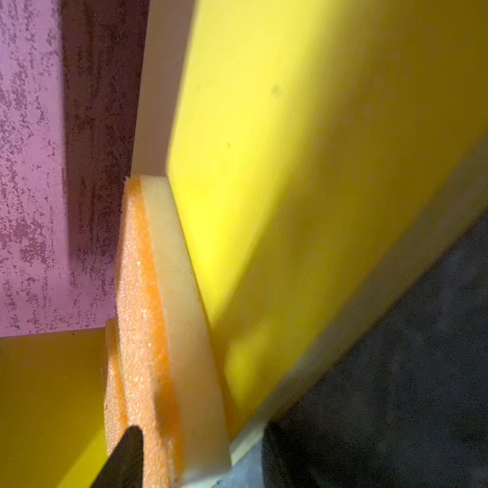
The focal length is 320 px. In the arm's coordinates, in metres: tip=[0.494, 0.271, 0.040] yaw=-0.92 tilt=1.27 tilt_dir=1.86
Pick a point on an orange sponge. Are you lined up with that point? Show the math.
Orange sponge: pixel (168, 372)
Where the gripper would land if lowered vertically: (195, 440)
Error right in the image ~ -0.007 m
Error up in the image ~ 0.018 m
Image right, in the arm's axes = (cos(yaw), sin(yaw)) = (cos(-0.92), sin(-0.92)) = (0.606, -0.796)
Image up, in the arm's axes = (-sin(yaw), cos(yaw)) = (0.796, 0.606)
Move = error right * image right + error up * image up = -0.007 * (0.606, -0.796) + 0.018 * (0.796, 0.606) = (0.010, 0.016) m
New position = tip + move = (0.494, 0.271) + (0.010, 0.016) = (0.504, 0.287) m
Length of the move = sqrt(0.010**2 + 0.016**2) = 0.019 m
Lined up (within 0.02 m)? 0.019 < 0.02, so yes
